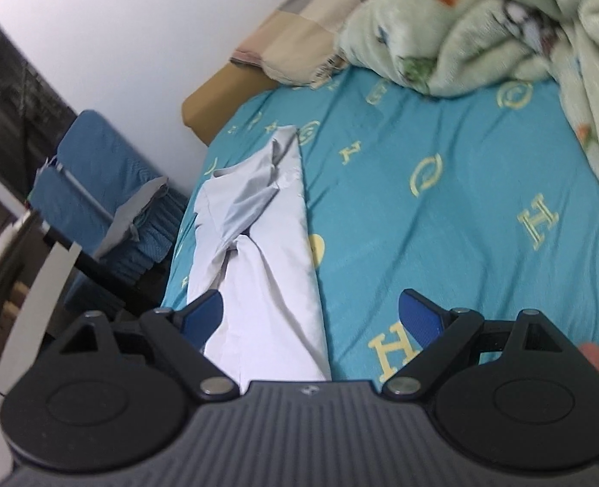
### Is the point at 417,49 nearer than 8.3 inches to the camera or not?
Nope

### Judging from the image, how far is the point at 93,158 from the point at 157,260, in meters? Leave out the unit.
0.654

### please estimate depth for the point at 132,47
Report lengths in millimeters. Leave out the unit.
1038

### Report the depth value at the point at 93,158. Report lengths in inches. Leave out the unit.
51.2

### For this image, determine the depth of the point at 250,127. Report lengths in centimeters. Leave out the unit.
92.7

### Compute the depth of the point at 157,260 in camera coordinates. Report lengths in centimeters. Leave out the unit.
120.4

